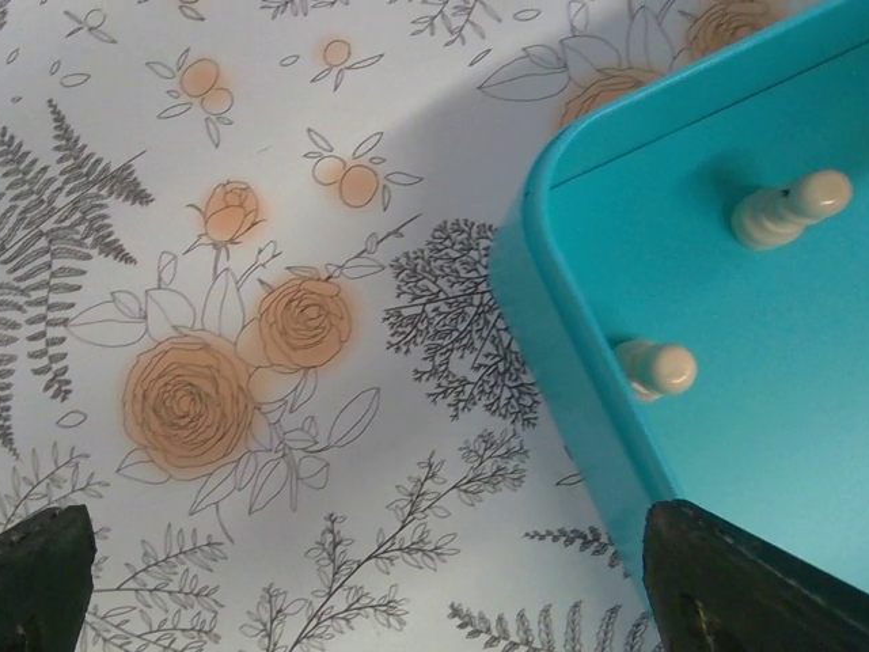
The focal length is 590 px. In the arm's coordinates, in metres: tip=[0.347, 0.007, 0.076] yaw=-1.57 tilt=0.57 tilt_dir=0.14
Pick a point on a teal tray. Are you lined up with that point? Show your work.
Teal tray: at (789, 442)
Spot straight below the gripper: (388, 481)
Offset right in the image ≈ 0.104 m
Offset up in the image ≈ 0.009 m
Image right, in the arm's axes = (cos(yaw), sin(yaw)) = (cos(-1.57), sin(-1.57)) = (0.001, -1.000)
Image up, in the arm's axes = (-sin(yaw), cos(yaw)) = (1.000, 0.001)
Move = offset right × image right + offset up × image up = 0.104 × (0.001, -1.000) + 0.009 × (1.000, 0.001) = (0.009, -0.104) m
Goal = tip + move = (0.347, 0.007) + (0.009, -0.104) = (0.356, -0.097) m
Distance to move = √(0.009² + (-0.104)²) = 0.104 m
Lined up (within 0.02 m)? 0.104 ≥ 0.02, so no
